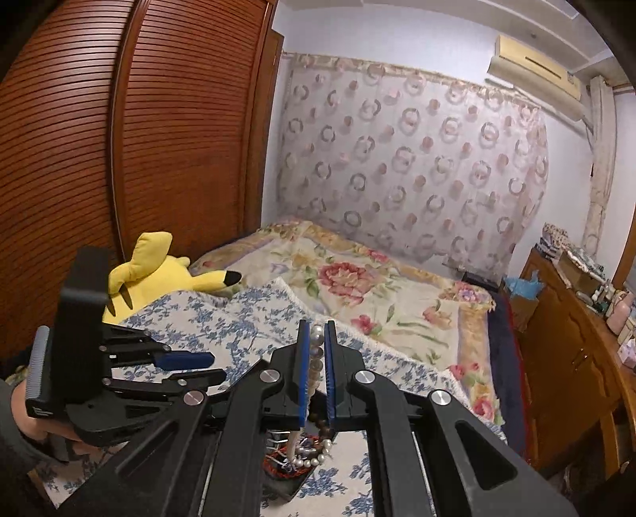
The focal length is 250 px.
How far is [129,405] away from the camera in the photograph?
0.105 meters

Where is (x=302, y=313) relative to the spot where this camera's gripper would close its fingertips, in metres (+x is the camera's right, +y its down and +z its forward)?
(-0.049, 0.115, 0.683)

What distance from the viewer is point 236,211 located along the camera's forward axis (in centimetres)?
126.2

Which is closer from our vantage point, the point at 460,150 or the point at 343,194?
the point at 460,150

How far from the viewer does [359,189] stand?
1.936 metres

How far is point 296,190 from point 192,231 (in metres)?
1.336

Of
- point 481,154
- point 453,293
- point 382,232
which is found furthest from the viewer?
point 382,232

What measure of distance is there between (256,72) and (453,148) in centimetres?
145.3

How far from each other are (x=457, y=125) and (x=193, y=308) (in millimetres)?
1985

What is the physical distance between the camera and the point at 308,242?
1317 mm

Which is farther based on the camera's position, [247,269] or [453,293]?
[453,293]

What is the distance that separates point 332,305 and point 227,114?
974mm

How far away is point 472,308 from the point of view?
1008 millimetres

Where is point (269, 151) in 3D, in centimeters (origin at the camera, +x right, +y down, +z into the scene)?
(-43.6, -107.8, 204.7)

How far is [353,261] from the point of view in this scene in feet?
4.146

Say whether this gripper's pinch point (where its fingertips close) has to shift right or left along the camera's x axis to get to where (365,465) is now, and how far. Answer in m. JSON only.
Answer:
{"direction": "right", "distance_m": 0.059}

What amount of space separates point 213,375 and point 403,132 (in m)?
1.968

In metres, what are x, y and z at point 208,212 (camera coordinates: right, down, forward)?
(-0.516, -0.266, 1.069)

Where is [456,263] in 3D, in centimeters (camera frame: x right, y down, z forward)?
(118.0, -4.2, 183.0)

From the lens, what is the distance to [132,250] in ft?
2.386

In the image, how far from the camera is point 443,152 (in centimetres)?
153.5

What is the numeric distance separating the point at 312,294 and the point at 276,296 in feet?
0.658

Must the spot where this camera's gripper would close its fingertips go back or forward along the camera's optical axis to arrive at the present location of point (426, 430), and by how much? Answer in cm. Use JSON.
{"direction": "back", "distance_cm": 7.2}

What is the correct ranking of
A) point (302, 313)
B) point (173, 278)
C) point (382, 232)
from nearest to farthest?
point (173, 278), point (302, 313), point (382, 232)

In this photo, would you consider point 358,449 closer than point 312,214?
Yes

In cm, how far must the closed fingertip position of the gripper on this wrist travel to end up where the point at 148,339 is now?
17.0

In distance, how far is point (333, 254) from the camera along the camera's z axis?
4.281 feet
